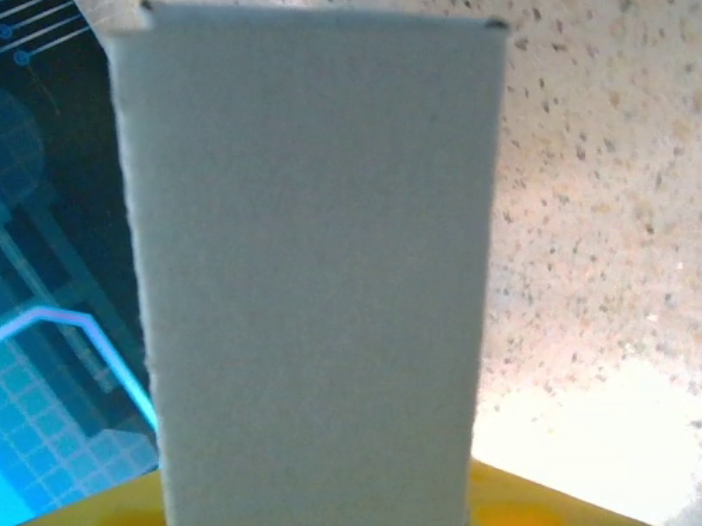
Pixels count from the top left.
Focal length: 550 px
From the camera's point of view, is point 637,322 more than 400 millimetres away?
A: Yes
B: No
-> B
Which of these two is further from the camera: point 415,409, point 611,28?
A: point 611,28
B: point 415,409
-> A
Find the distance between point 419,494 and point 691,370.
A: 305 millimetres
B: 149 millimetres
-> B
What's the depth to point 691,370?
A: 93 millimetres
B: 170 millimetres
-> B
